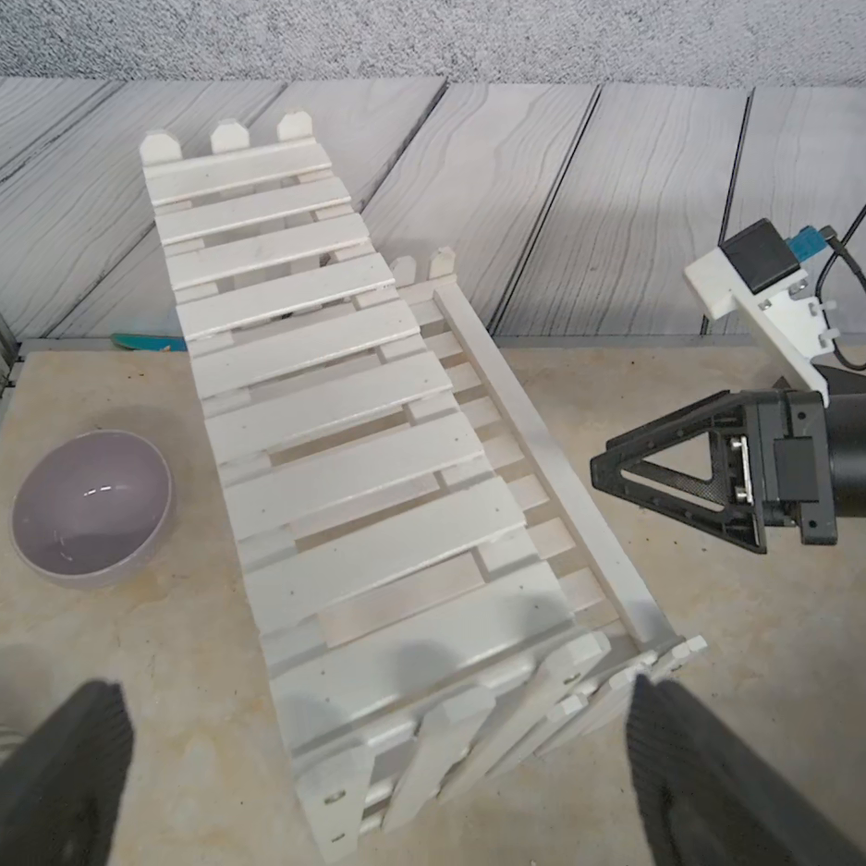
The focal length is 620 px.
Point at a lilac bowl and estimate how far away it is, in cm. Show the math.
Pixel: (91, 510)
Endpoints: (57, 446), (125, 562)
Apparent size = sqrt((125 - 57)^2 + (562 - 446)^2) = 134 px
Actual size: about 9.9 cm
Depth = focal length * actual size / apparent size = 620 * 9.9 / 134 = 45.8 cm
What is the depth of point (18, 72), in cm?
44.6
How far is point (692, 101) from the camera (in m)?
0.488
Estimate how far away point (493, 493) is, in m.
0.232
